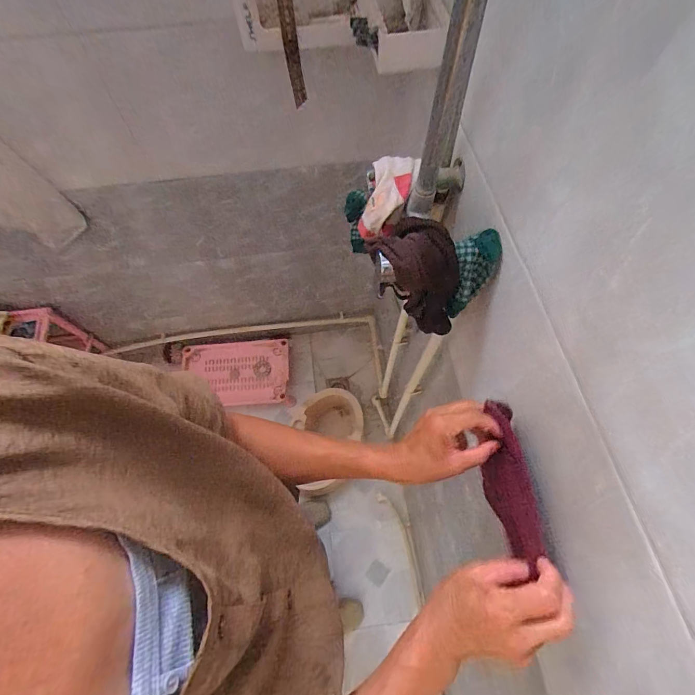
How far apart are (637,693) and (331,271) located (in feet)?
3.92

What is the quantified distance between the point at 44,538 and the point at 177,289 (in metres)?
1.27

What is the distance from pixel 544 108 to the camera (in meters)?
0.34

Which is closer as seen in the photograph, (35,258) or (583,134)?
(583,134)

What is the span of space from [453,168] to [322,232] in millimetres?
681

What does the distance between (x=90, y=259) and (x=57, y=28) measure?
596mm

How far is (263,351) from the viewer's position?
60.88 inches

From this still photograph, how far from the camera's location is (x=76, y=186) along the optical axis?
89.5 cm

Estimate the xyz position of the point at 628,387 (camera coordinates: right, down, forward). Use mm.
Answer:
(217, 31, 274)

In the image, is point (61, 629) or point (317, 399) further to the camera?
point (317, 399)

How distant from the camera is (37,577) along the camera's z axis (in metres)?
0.16

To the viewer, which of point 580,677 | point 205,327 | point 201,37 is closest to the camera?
point 580,677

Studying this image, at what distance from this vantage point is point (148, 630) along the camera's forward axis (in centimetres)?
19.3

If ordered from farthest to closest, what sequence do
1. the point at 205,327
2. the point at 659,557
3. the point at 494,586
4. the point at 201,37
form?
the point at 205,327, the point at 201,37, the point at 494,586, the point at 659,557

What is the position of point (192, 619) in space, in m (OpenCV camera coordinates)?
(-0.094, 0.166, 0.216)

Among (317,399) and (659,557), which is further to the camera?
(317,399)

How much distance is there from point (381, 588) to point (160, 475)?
4.234 feet

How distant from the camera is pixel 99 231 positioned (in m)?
1.00

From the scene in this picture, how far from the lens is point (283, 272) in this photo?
4.167 ft

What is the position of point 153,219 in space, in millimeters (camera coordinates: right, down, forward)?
(-544, -358, 995)

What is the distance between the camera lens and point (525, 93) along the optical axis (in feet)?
1.17

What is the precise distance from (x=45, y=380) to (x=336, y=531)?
4.417ft

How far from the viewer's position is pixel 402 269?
0.44 metres
